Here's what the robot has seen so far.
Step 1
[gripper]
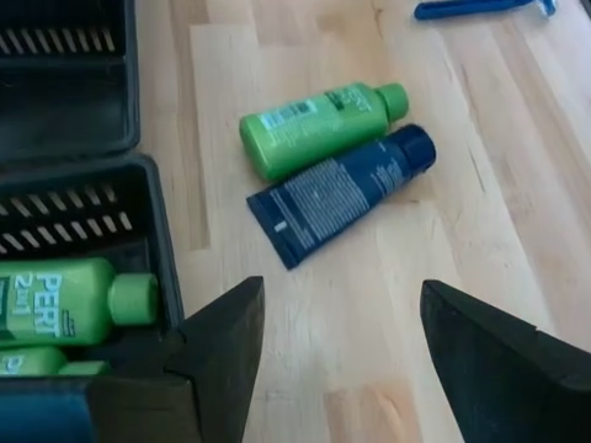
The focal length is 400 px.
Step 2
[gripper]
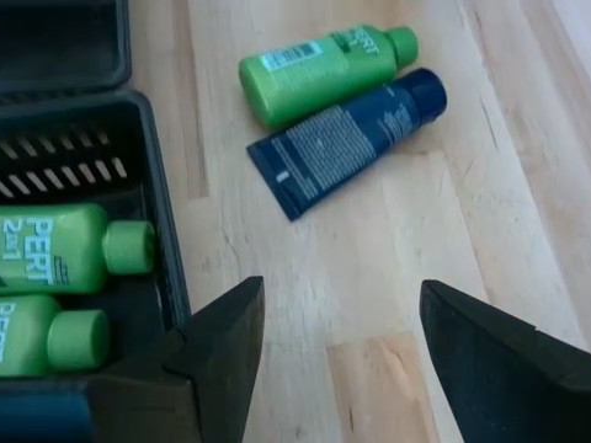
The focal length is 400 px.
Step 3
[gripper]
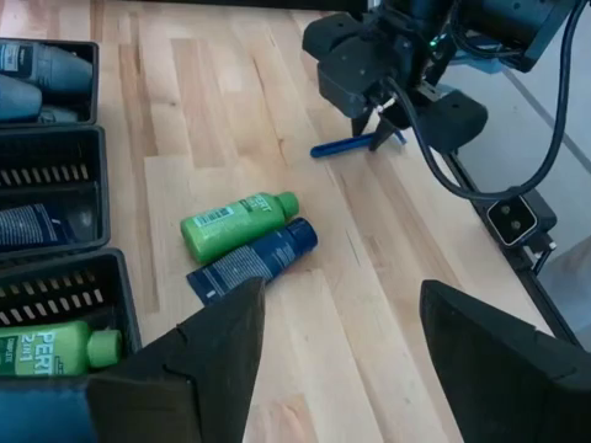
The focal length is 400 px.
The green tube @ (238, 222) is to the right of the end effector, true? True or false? False.
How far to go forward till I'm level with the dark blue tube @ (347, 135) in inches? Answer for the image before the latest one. ~4.4 inches.
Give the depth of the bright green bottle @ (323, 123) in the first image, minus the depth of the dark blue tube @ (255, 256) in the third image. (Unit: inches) -3.9 inches.
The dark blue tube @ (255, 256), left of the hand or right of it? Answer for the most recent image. Left.
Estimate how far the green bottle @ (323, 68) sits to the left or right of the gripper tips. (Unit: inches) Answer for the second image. Left: 0.1 inches.
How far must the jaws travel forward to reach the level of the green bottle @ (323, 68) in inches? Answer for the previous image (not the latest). ~4.8 inches.
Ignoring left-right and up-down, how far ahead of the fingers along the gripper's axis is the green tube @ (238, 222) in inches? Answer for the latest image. ~8.1 inches.
